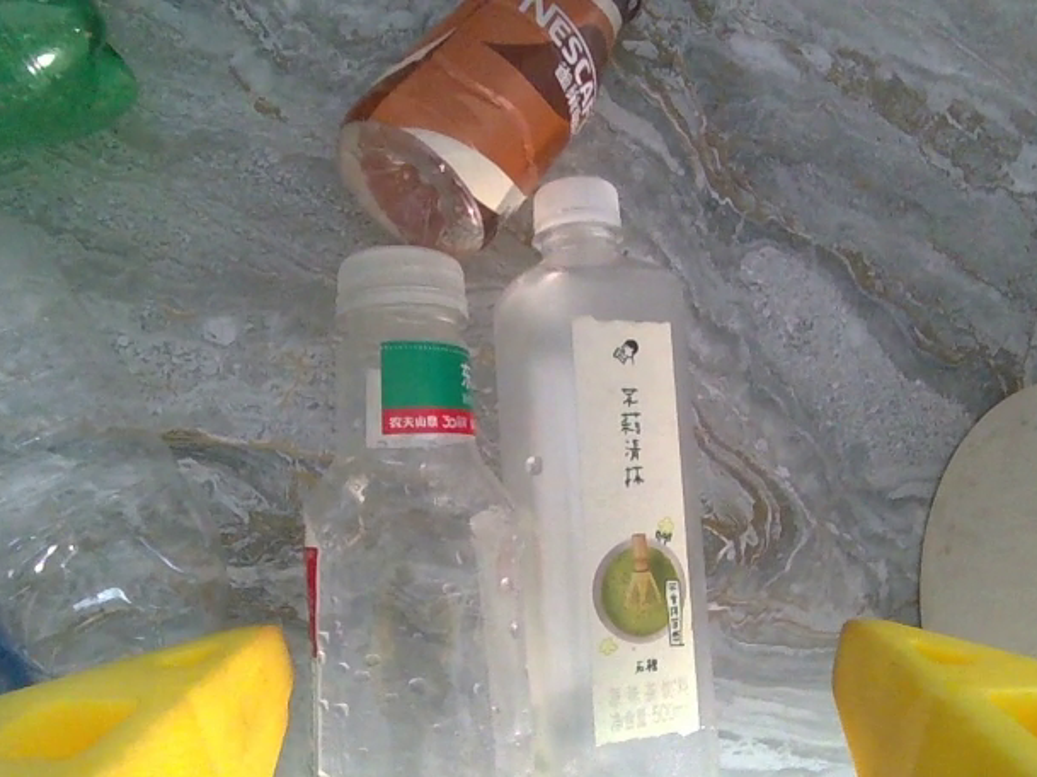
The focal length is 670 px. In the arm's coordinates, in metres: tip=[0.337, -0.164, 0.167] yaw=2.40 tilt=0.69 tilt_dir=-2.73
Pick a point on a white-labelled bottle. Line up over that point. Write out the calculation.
White-labelled bottle: pixel (414, 529)
Going straight down, the gripper lands at: (454, 598)
Gap right in the image ~ -0.011 m
Gap up in the image ~ 0.018 m
Image right, in the arm's axes = (cos(yaw), sin(yaw)) = (cos(2.40), sin(2.40)) = (-0.737, 0.675)
Image up, in the arm's axes = (-sin(yaw), cos(yaw)) = (-0.675, -0.737)
Move = gap right * image right + gap up * image up = -0.011 * (-0.737, 0.675) + 0.018 * (-0.675, -0.737) = (-0.004, -0.021) m
New position = tip + move = (0.337, -0.164) + (-0.004, -0.021) = (0.333, -0.185) m
Length of the move = sqrt((-0.004)**2 + (-0.021)**2) = 0.021 m
Lined up before the move (within 0.02 m)? 0.021 >= 0.02, so no
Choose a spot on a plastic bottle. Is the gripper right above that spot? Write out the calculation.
Plastic bottle: pixel (593, 358)
Going straight down, the gripper lands at: (454, 598)
Gap right in the image ~ 0.041 m
Gap up in the image ~ 0.068 m
Image right, in the arm's axes = (cos(yaw), sin(yaw)) = (cos(2.40), sin(2.40)) = (-0.737, 0.675)
Image up, in the arm's axes = (-sin(yaw), cos(yaw)) = (-0.675, -0.737)
Move = gap right * image right + gap up * image up = 0.041 * (-0.737, 0.675) + 0.068 * (-0.675, -0.737) = (-0.076, -0.022) m
New position = tip + move = (0.337, -0.164) + (-0.076, -0.022) = (0.261, -0.186) m
Length of the move = sqrt((-0.076)**2 + (-0.022)**2) = 0.079 m
Lined up (within 0.02 m)? 0.079 >= 0.02, so no
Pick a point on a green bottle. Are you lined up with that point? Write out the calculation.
Green bottle: pixel (67, 84)
Going straight down, the gripper lands at: (454, 598)
Gap right in the image ~ -0.113 m
Gap up in the image ~ 0.146 m
Image right, in the arm's axes = (cos(yaw), sin(yaw)) = (cos(2.40), sin(2.40)) = (-0.737, 0.675)
Image up, in the arm's axes = (-sin(yaw), cos(yaw)) = (-0.675, -0.737)
Move = gap right * image right + gap up * image up = -0.113 * (-0.737, 0.675) + 0.146 * (-0.675, -0.737) = (-0.015, -0.184) m
New position = tip + move = (0.337, -0.164) + (-0.015, -0.184) = (0.322, -0.348) m
Length of the move = sqrt((-0.015)**2 + (-0.184)**2) = 0.185 m
Lined up (within 0.02 m)? 0.185 >= 0.02, so no
